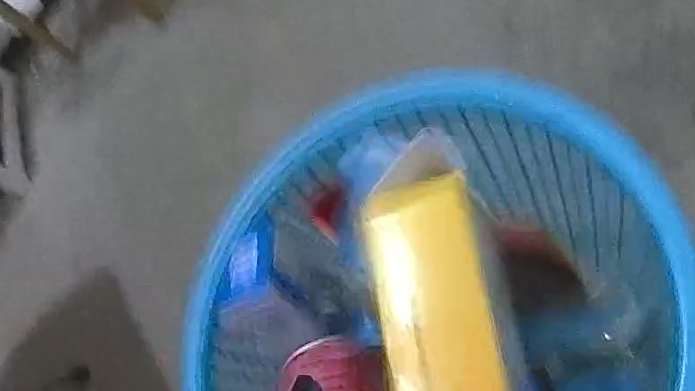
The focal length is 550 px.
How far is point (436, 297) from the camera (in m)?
0.14
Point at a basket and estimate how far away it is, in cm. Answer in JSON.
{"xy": [686, 292], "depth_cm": 17.7}
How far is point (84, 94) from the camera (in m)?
0.90
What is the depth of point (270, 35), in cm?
67.4
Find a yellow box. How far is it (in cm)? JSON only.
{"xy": [450, 370], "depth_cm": 13.0}
